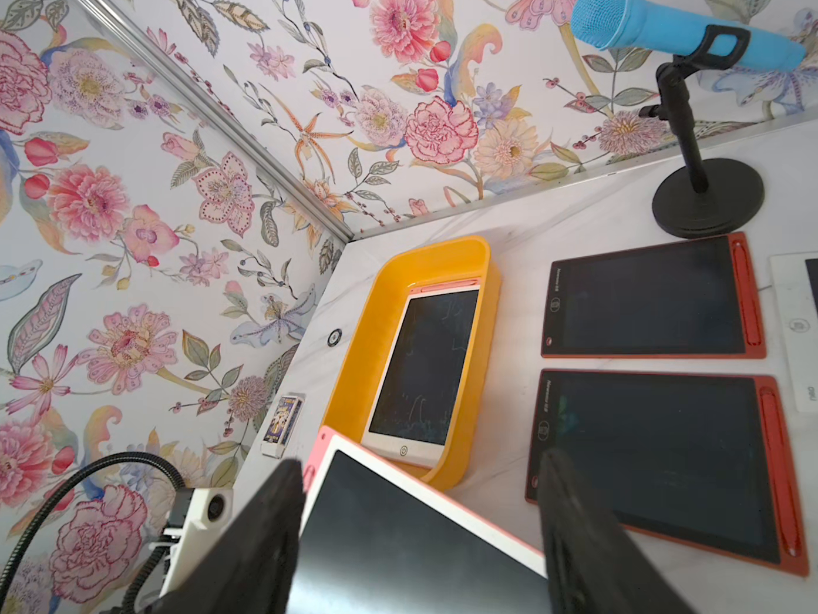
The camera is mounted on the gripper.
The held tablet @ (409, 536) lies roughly 224 mm from the fingertips.
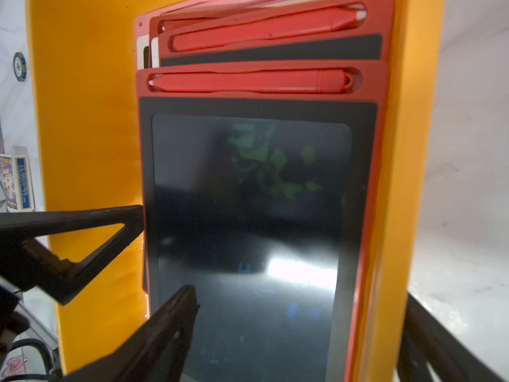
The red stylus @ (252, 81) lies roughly 95 mm from the fingertips.
